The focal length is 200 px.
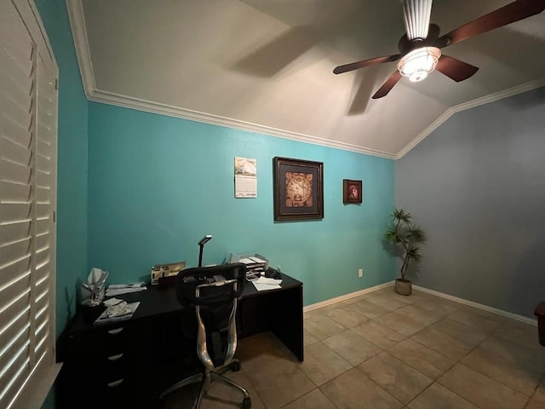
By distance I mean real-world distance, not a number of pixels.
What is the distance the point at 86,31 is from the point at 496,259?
4.59 meters

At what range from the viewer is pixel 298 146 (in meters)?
2.55

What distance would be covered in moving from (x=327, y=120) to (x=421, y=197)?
6.87ft

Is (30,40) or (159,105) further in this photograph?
(159,105)

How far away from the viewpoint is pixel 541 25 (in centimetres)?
156

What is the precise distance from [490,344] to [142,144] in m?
3.77

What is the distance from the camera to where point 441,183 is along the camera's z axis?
2.94 metres

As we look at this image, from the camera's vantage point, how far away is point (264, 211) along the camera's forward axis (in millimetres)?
2307

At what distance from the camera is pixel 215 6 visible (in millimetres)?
1280

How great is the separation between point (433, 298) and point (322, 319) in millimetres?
1818

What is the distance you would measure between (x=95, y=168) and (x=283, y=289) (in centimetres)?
182

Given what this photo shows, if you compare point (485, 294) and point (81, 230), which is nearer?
point (81, 230)

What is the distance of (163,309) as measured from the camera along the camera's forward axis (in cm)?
127

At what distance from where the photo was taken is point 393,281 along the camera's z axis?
339 centimetres

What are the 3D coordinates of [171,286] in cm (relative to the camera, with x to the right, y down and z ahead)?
(-85, 69, 165)

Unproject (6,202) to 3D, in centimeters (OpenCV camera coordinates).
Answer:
(-76, -1, 56)

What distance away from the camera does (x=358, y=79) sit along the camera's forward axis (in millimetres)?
1995

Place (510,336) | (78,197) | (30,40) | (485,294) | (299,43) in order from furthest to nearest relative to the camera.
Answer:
(485,294) > (510,336) > (299,43) > (78,197) > (30,40)

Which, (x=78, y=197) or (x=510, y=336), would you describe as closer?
(x=78, y=197)

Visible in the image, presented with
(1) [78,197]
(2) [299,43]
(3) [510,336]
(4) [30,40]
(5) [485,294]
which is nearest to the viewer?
(4) [30,40]

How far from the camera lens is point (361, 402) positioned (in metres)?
1.35

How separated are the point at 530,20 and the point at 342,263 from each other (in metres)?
2.84

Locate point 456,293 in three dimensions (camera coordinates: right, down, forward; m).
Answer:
(2.61, 1.27, 2.79)
